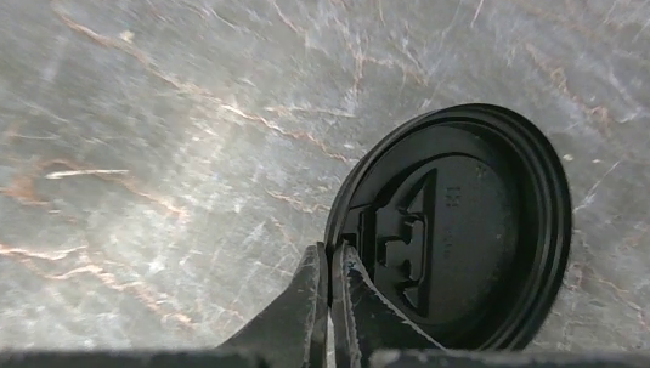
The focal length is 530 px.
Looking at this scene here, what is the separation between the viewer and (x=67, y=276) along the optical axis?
221mm

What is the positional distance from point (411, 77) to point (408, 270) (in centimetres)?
9.0

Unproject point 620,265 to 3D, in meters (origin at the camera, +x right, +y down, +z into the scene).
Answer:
(0.123, 0.034, 0.213)

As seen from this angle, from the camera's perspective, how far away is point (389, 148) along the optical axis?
0.154 m

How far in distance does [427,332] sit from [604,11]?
0.501 ft

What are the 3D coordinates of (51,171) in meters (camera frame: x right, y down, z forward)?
(-0.114, -0.005, 0.222)

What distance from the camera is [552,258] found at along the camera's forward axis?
0.178 m

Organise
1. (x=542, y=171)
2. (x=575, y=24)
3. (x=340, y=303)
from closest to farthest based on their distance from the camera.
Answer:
(x=340, y=303), (x=542, y=171), (x=575, y=24)

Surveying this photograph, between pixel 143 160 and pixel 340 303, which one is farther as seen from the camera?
pixel 143 160

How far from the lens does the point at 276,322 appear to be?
0.089 metres

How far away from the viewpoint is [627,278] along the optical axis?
21.3cm

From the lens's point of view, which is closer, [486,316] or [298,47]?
[486,316]

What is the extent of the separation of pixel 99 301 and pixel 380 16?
16.7 centimetres

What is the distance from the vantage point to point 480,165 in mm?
171

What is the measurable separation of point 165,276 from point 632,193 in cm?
19.7

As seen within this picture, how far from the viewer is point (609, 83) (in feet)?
0.705

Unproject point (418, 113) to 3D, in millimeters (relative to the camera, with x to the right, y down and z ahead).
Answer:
(39, -29, 217)

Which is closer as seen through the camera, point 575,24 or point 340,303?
point 340,303

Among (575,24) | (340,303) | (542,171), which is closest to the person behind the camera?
(340,303)

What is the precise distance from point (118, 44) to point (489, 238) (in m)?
0.167

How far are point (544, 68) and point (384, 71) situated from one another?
0.066 metres

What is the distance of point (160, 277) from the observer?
8.64 inches

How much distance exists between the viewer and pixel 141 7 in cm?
22.2
